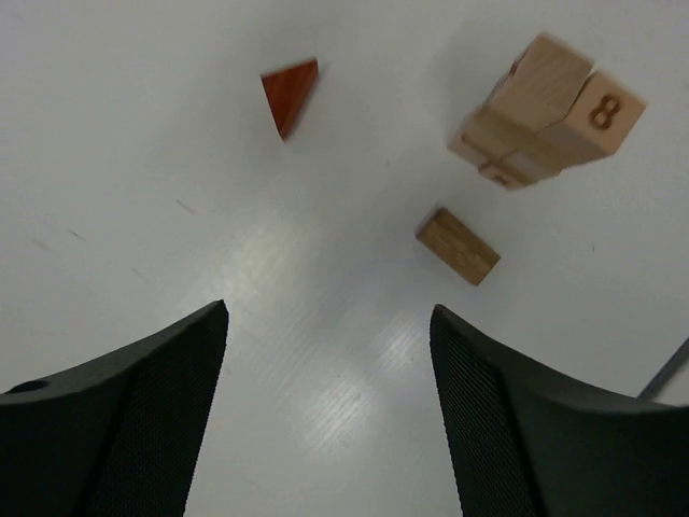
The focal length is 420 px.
1. Does the dark brown block at [444, 234] lie left or right of the jaws?
right
2. How far is it, along the gripper's heading, from the fingertips to the dark brown block at [444, 234]?
about 13.6 centimeters
3. What's the approach-axis offset to the reddish-brown triangular block at [287, 86] from the fingertips?
about 19.8 centimeters
4. does the gripper's pointing line pass within 3 centimeters of the reddish-brown triangular block at [287, 86]
Write 1 for yes and 0 for no.
0
